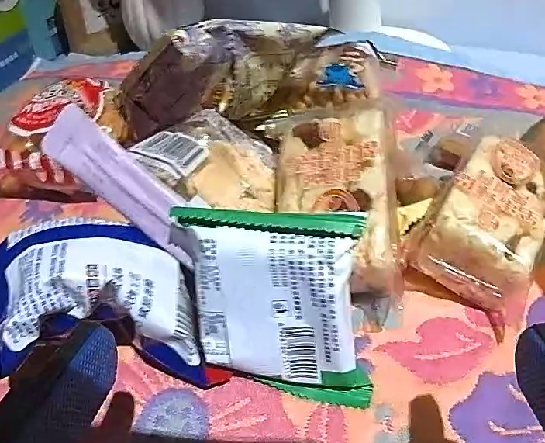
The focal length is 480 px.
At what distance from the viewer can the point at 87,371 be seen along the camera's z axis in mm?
98

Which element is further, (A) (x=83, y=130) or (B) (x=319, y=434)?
(A) (x=83, y=130)

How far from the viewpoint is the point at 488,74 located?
32.6cm

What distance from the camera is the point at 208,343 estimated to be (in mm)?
171

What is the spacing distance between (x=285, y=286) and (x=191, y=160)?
0.246ft

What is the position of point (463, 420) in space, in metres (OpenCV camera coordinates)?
(0.066, 0.072, 0.150)

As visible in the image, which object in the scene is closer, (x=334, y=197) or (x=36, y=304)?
(x=36, y=304)

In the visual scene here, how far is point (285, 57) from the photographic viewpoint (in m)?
0.24

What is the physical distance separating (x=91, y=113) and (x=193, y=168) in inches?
5.40

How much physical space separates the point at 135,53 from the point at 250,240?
0.39 metres

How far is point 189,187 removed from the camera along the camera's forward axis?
194 millimetres

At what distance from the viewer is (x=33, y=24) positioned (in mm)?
551

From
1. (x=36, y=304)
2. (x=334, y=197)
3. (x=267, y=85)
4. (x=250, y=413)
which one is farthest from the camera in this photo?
(x=267, y=85)

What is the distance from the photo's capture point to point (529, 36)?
399 millimetres

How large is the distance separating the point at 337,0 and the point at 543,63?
21.2cm

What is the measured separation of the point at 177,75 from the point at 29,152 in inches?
5.04

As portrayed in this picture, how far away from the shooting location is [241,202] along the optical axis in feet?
0.68

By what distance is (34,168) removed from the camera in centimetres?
26.9

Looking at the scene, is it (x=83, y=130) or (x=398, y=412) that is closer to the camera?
(x=398, y=412)

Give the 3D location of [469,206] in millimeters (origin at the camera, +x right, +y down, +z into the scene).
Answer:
(78, -5, 179)

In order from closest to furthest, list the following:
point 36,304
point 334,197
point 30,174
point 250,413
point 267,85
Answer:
point 36,304 < point 250,413 < point 334,197 < point 267,85 < point 30,174

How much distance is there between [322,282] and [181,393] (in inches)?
2.98

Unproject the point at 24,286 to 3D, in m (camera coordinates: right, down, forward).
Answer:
(-0.087, 0.024, 0.150)
